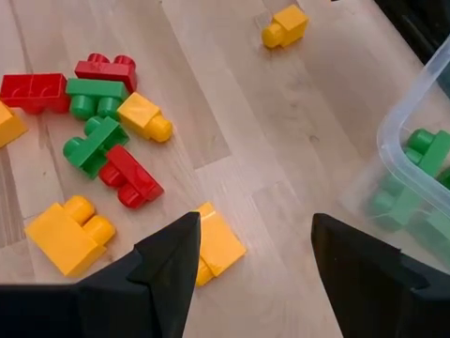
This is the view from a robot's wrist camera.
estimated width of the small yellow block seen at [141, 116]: 1.5 inches.
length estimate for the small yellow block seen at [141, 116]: 2.5 inches.
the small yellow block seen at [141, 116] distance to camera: 13.0 inches.
